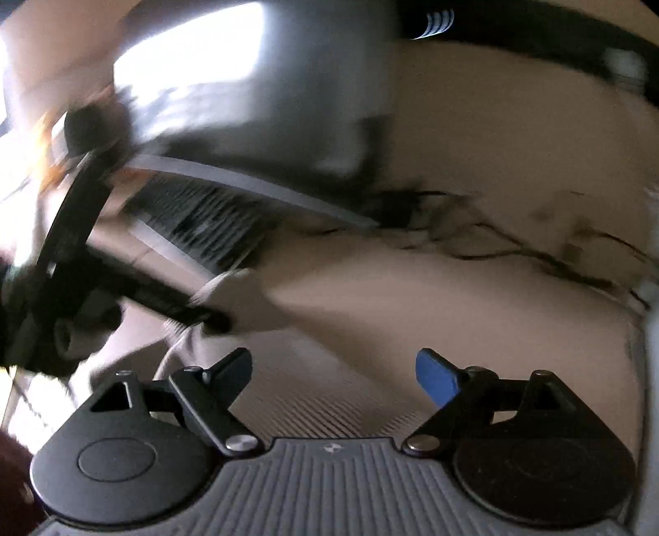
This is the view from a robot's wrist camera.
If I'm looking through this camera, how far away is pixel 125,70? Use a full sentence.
In camera coordinates, pixel 125,70 has a depth of 50.1 centimeters.
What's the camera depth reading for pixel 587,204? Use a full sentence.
Pixel 587,204 lies at roughly 30.1 centimeters from the camera.
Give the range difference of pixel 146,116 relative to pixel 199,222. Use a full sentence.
Seen from the camera, pixel 146,116 lies further off than pixel 199,222 by about 7.2 centimeters.
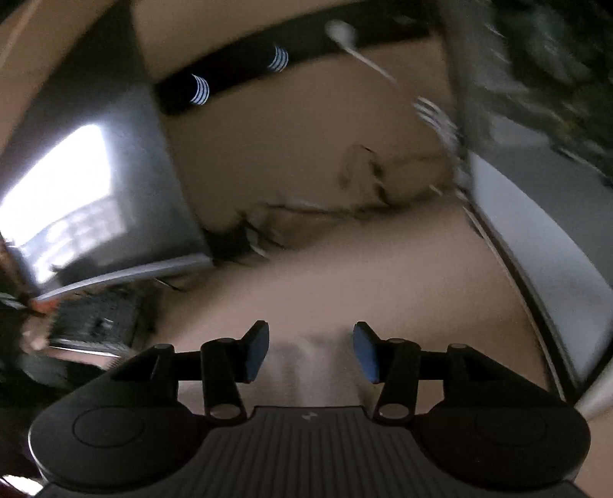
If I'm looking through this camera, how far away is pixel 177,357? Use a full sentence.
In camera coordinates, pixel 177,357 has a depth of 8.2 centimeters.
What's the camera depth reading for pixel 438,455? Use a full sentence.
Pixel 438,455 lies at roughly 4.0 centimeters from the camera.
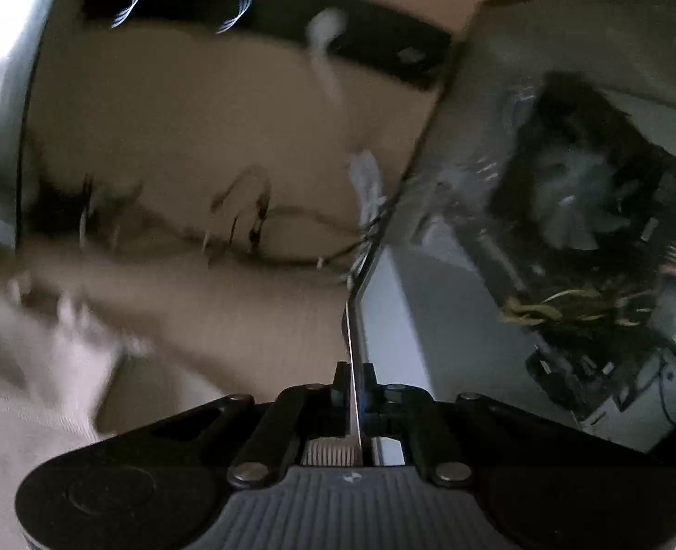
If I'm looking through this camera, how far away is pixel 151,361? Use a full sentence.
In camera coordinates, pixel 151,361 has a depth of 26.7 centimeters.
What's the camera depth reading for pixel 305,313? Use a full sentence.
Pixel 305,313 lies at roughly 42.6 centimeters from the camera.
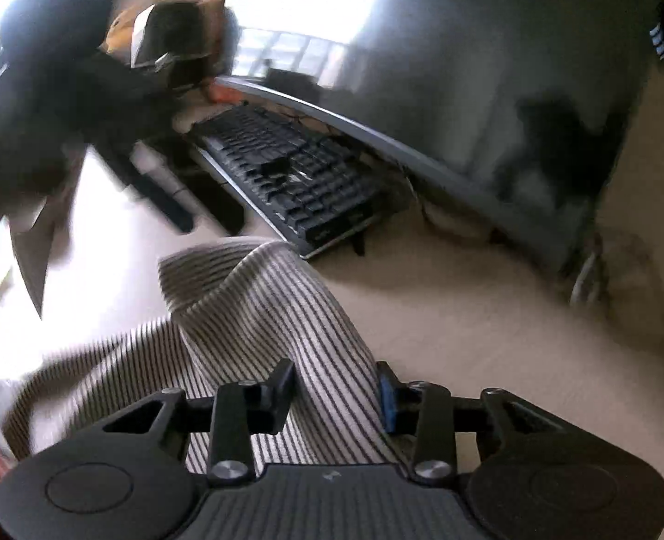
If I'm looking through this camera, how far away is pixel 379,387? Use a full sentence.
In camera coordinates, pixel 379,387 has a depth of 11.3 centimeters.
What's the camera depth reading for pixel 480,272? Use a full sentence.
Pixel 480,272 lies at roughly 33.1 centimeters from the camera.
